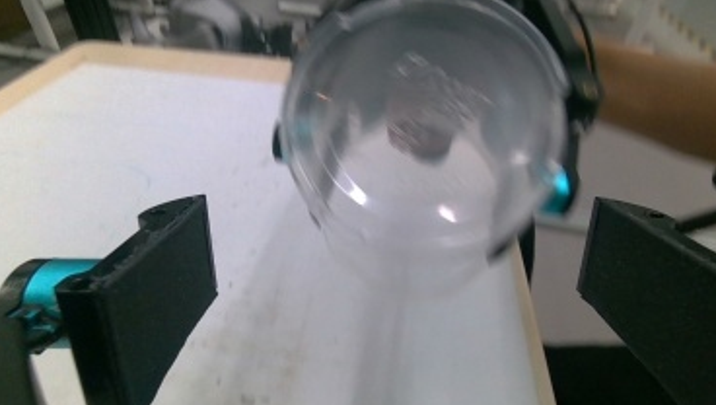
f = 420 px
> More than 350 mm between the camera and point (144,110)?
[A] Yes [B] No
[A] Yes
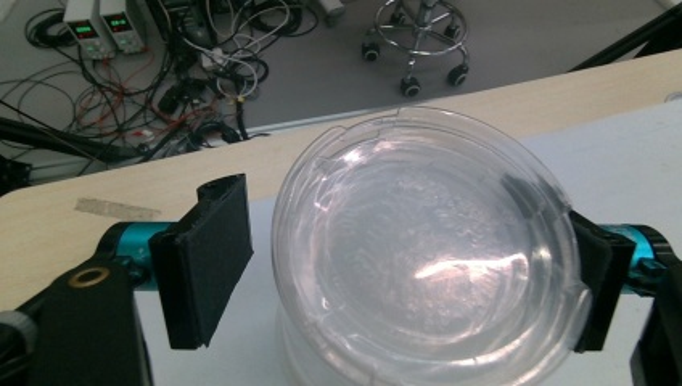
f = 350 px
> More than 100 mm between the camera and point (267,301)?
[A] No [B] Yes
[B] Yes
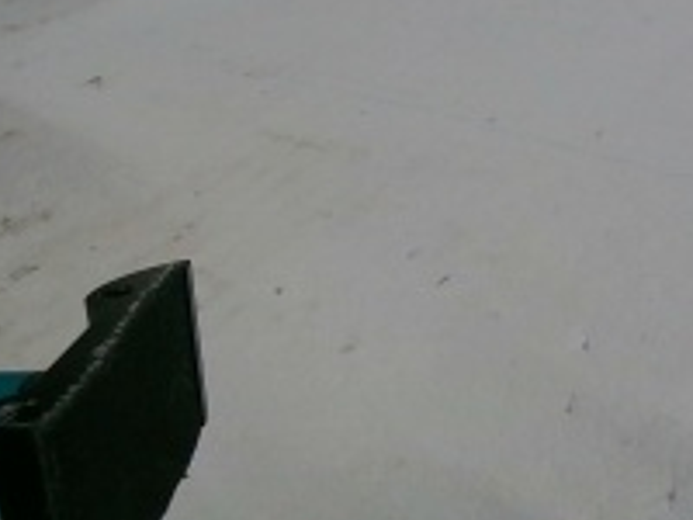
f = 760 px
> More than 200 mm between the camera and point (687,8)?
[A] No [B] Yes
[B] Yes
